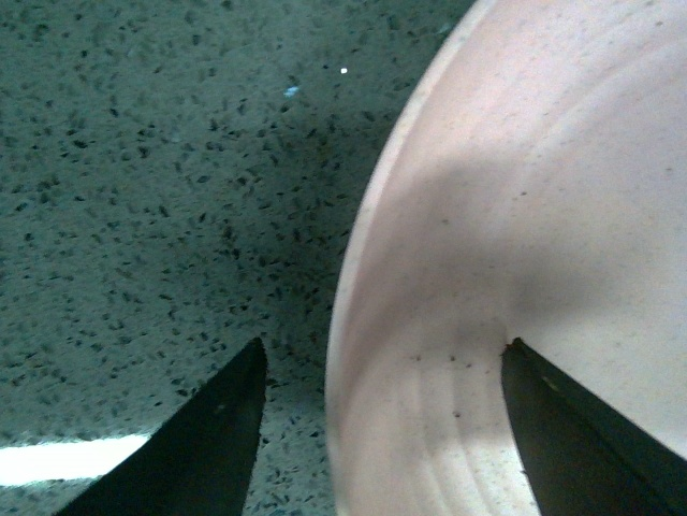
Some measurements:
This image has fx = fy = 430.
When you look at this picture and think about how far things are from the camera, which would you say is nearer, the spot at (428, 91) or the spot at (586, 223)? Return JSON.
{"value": "spot at (428, 91)"}
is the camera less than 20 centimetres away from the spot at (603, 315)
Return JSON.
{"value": true}
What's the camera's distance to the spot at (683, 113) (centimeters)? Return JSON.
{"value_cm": 10.0}
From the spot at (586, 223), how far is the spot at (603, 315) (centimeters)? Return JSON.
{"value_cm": 2.3}
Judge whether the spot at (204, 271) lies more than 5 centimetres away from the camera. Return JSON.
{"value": true}
